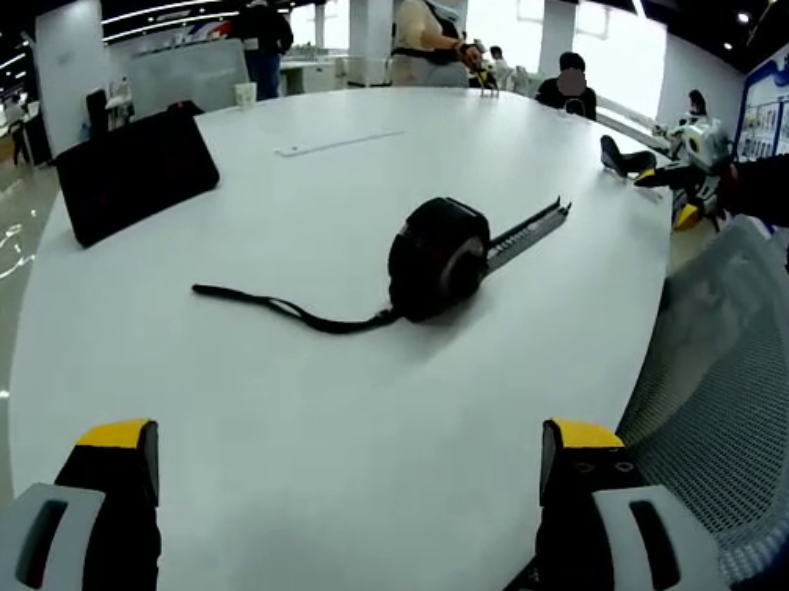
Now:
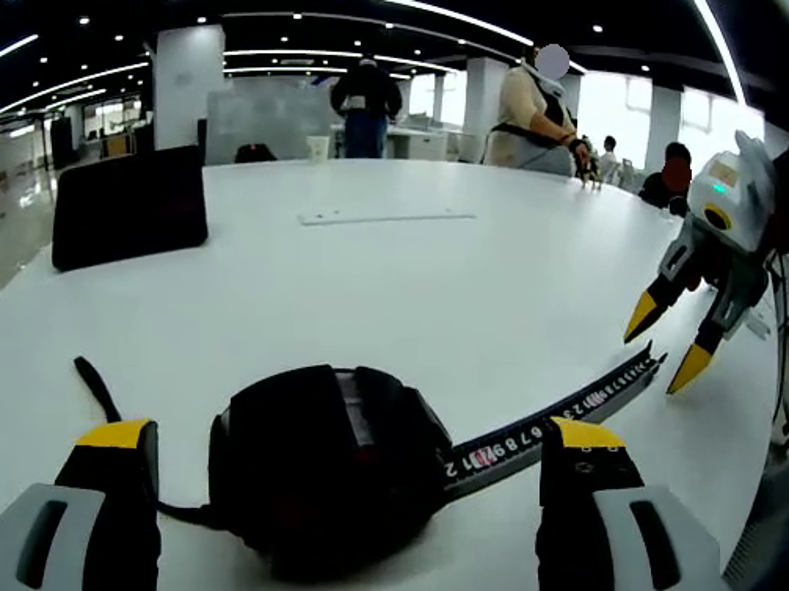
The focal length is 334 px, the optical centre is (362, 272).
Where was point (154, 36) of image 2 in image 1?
[31, 23]
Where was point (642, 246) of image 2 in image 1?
[545, 141]
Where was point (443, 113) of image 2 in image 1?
[326, 40]
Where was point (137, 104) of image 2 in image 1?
[21, 98]
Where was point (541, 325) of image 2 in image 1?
[485, 197]
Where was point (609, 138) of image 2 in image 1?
[495, 48]
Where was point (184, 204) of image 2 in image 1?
[190, 157]
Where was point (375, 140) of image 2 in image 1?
[270, 78]
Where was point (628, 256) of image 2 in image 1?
[532, 150]
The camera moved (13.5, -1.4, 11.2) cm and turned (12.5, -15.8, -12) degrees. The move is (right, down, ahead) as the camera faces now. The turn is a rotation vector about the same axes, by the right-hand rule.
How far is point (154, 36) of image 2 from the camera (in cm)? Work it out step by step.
Same point in image 1: (31, 23)
Lens distortion: too large to triangulate
Depth by eye: about 323.1 cm
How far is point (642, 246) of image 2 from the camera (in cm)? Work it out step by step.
Same point in image 1: (545, 141)
Lens distortion: too large to triangulate
Depth by eye: about 52.8 cm
